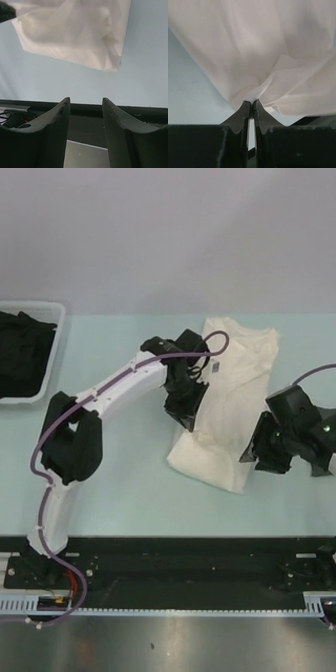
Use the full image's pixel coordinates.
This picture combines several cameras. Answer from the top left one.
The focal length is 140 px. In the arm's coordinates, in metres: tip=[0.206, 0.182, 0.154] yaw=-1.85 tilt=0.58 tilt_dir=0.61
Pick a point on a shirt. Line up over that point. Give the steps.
Shirt: at (71, 31)
Spot straight below the gripper: (120, 60)
Error right in the picture ≈ -0.067 m
Error up in the picture ≈ 0.055 m
Picture right, in the arm's axes = (cos(yaw), sin(yaw)) = (cos(-1.85), sin(-1.85)) = (-0.276, -0.961)
Picture up, in the arm's axes = (-sin(yaw), cos(yaw)) = (0.961, -0.276)
Move = error right · picture right + error up · picture up = -0.067 · (-0.276, -0.961) + 0.055 · (0.961, -0.276) = (0.071, 0.049) m
Goal = tip + move = (0.206, 0.182) + (0.071, 0.049) = (0.277, 0.231) m
Distance to move = √(0.071² + 0.049²) = 0.086 m
Lined up to begin with (within 0.02 m)? 0.086 ≥ 0.02, so no
